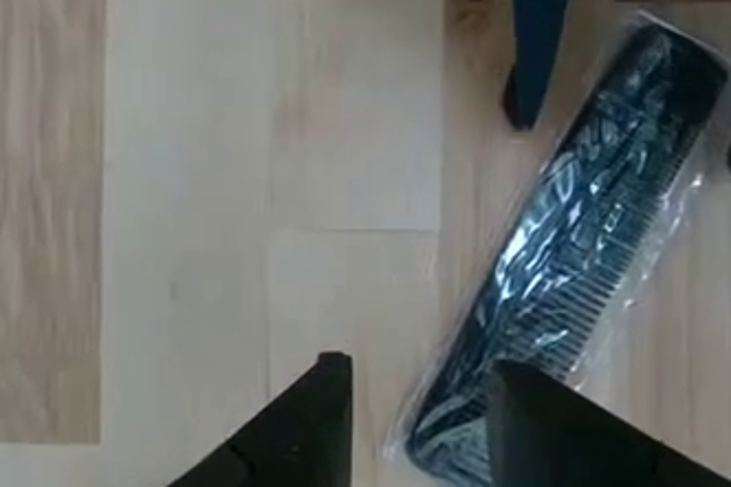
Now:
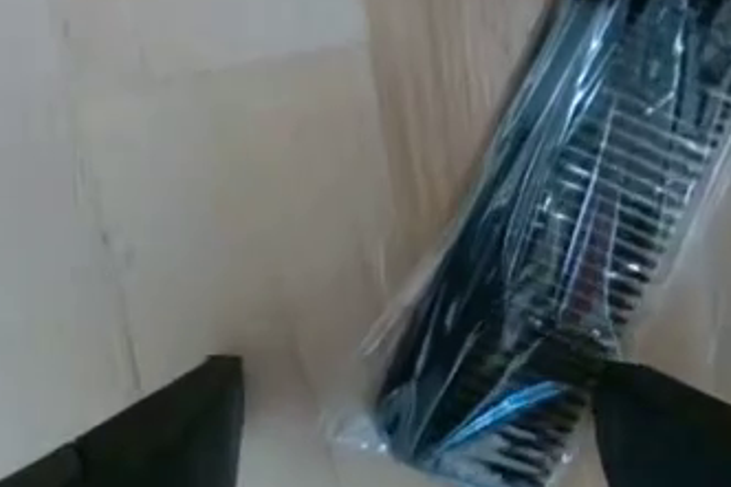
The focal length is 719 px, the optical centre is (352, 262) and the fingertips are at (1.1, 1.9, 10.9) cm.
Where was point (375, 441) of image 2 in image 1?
[403, 458]
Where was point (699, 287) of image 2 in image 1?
[604, 383]
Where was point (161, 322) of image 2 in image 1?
[288, 360]
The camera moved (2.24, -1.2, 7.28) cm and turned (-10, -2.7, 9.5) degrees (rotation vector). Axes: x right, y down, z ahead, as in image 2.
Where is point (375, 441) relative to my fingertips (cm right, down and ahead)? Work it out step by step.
In image 1: (403, 458)
Lens distortion: small
Corrected for the turn = (403, 458) rotated by (10, 2.7, -9.5) degrees = (456, 316)
Parallax in y = 316 - 441 = -125 px
Pixels from centre = 316 - 262 = 54 px
Depth = (focal length * move down - pixels from centre * move ahead) / parallax = (719 * (-1.2) - 54 * 7.28) / (-125) = (-862.8 - 393.12) / (-125) = -1255.92 / (-125) = 10.0 cm
Right of the camera = (x - centre x) * depth / focal length = (375 - 352) * 10.0 / 719 = 0.3 cm
Down from the camera = (y - centre y) * depth / focal length = (441 - 262) * 10.0 / 719 = 2.5 cm
Offset = (right, down, depth) - fingertips = (0.3, 2.5, 10.0) - (1.1, 1.9, 10.9) = (-0.8, 0.6, -0.9) cm
Would the fingertips close on that exact spot? yes
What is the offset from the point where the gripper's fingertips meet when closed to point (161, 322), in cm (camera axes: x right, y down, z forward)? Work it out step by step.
In image 1: (288, 360)
Lens distortion: small
Corrected for the turn = (288, 360) rotated by (10, 2.7, -9.5) degrees = (329, 241)
Parallax in x = 329 - 161 = 168 px
Pixels from centre = 329 - 352 = -23 px
Depth = (focal length * move right - pixels from centre * move ahead) / parallax = (719 * 2.24 - (-23) * 7.28) / 168 = (1610.56 - (-167.44)) / 168 = 1778 / 168 = 10.6 cm
Right of the camera = (x - centre x) * depth / focal length = (161 - 352) * 10.6 / 719 = -2.8 cm
Down from the camera = (y - centre y) * depth / focal length = (322 - 262) * 10.6 / 719 = 0.9 cm
Offset = (right, down, depth) - fingertips = (-2.8, 0.9, 10.6) - (1.1, 1.9, 10.9) = (-3.9, -1.0, -0.3) cm
Would the fingertips close on that exact spot? maybe
